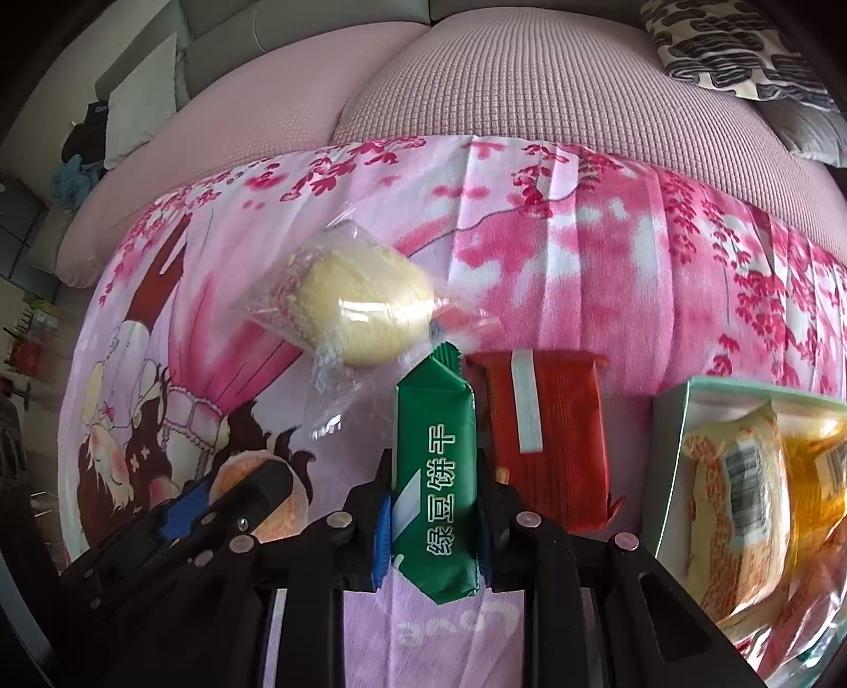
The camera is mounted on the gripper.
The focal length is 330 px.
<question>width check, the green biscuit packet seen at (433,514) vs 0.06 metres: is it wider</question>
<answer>No</answer>
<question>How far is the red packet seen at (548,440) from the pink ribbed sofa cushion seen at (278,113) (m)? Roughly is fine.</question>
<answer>0.43 metres</answer>
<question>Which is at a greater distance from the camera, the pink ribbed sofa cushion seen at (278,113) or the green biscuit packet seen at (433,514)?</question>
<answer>The pink ribbed sofa cushion</answer>
